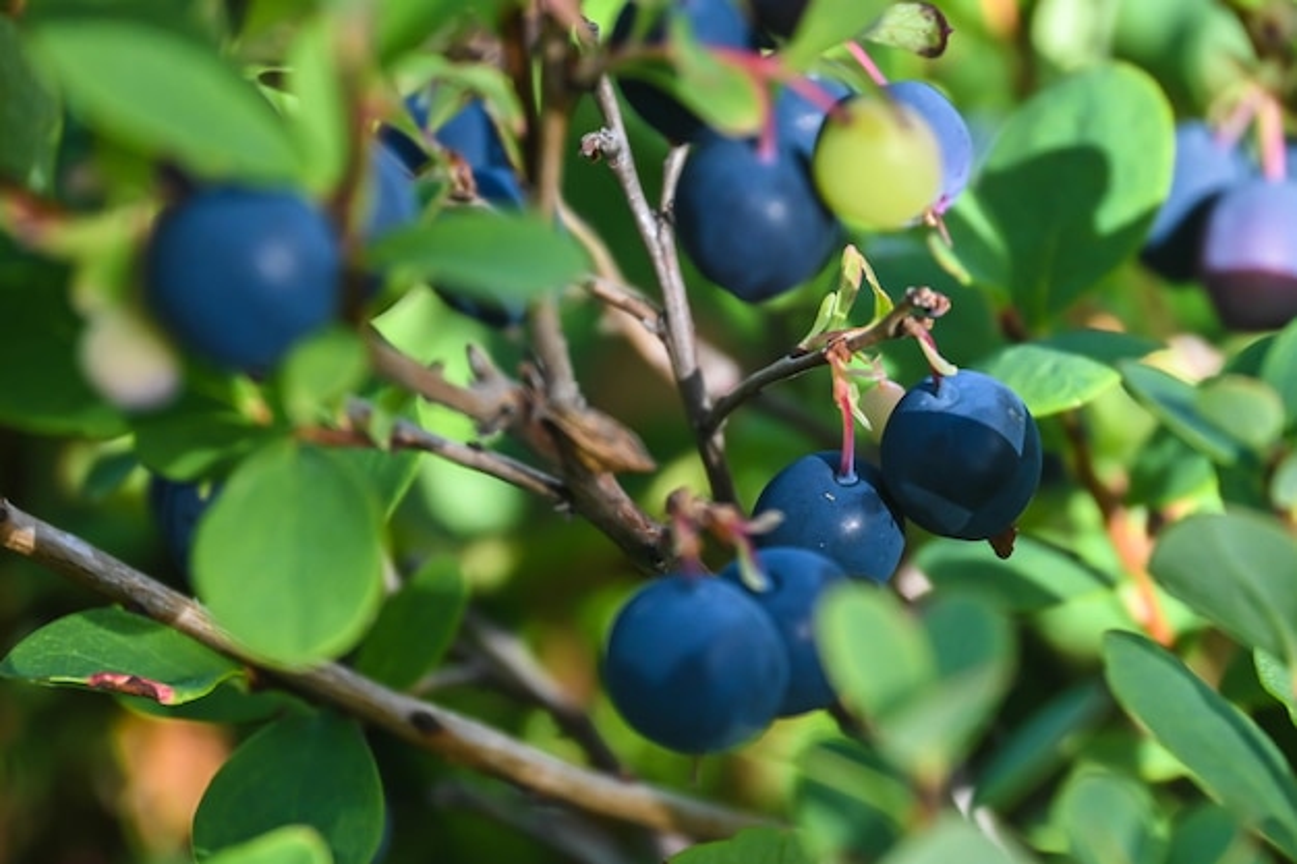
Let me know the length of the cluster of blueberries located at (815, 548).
Roughly 3cm

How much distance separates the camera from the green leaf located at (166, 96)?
Roughly 11cm

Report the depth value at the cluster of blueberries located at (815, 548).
Roughly 16cm

